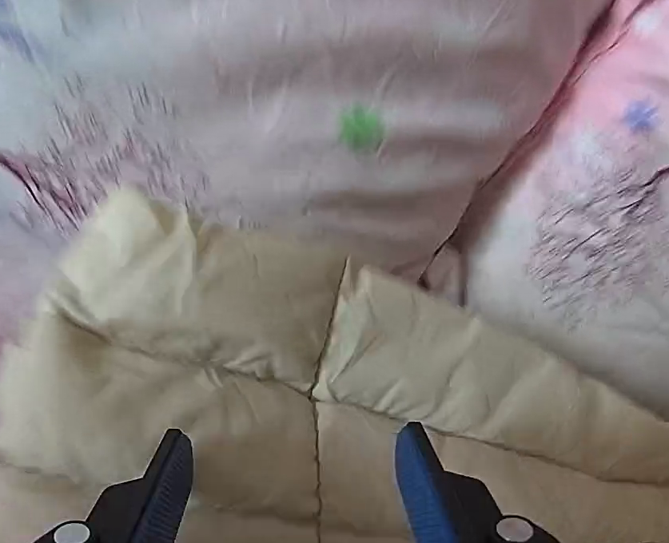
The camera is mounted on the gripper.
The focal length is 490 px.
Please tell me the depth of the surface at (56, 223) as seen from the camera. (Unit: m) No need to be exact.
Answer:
It's roughly 0.20m from the lens.
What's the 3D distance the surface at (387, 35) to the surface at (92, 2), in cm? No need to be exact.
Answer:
13cm or so.
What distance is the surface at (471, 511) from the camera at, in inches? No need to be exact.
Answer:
Roughly 3in from the viewpoint.
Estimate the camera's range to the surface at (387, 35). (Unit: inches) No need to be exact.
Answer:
About 8in.
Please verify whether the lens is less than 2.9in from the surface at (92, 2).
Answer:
no
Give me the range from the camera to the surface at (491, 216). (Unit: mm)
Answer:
Close to 309mm.
